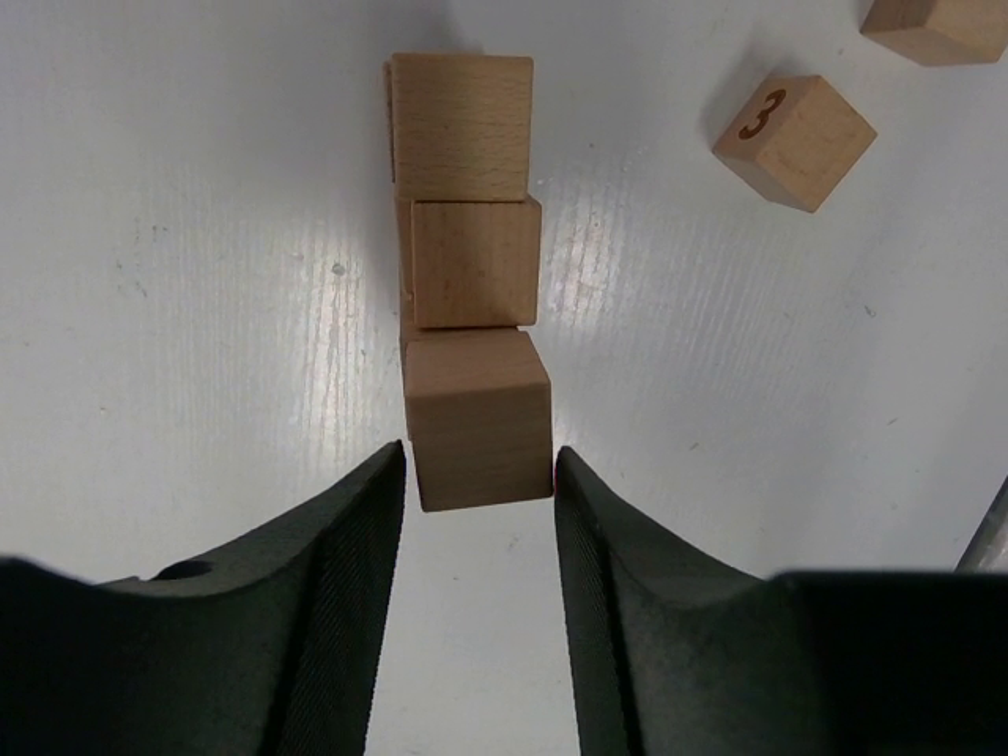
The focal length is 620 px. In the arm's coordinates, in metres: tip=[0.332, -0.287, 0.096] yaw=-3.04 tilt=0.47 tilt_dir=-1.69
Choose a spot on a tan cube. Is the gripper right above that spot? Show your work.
Tan cube: pixel (478, 389)
Where the gripper would land: (477, 455)
Gap right in the image: about -0.001 m
Gap up in the image: about 0.024 m
Image right, in the arm's axes = (cos(yaw), sin(yaw)) = (cos(-3.04), sin(-3.04)) = (-0.995, -0.101)
Image up, in the arm's axes = (-sin(yaw), cos(yaw)) = (0.101, -0.995)
Move = gap right * image right + gap up * image up = -0.001 * (-0.995, -0.101) + 0.024 * (0.101, -0.995) = (0.003, -0.024) m
New position = tip + move = (0.332, -0.287) + (0.003, -0.024) = (0.335, -0.311) m
Length of the move = sqrt(0.003^2 + (-0.024)^2) = 0.024 m
Lined up (within 0.02 m)? 0.024 >= 0.02, so no
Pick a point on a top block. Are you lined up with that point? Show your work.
Top block: pixel (460, 106)
Where the gripper would land: (477, 455)
Gap right in the image: about -0.002 m
Gap up in the image: about 0.078 m
Image right, in the arm's axes = (cos(yaw), sin(yaw)) = (cos(-3.04), sin(-3.04)) = (-0.995, -0.101)
Image up, in the arm's axes = (-sin(yaw), cos(yaw)) = (0.101, -0.995)
Move = gap right * image right + gap up * image up = -0.002 * (-0.995, -0.101) + 0.078 * (0.101, -0.995) = (0.010, -0.077) m
New position = tip + move = (0.332, -0.287) + (0.010, -0.077) = (0.342, -0.364) m
Length of the move = sqrt(0.010^2 + (-0.077)^2) = 0.078 m
Lined up (within 0.02 m)? 0.078 >= 0.02, so no
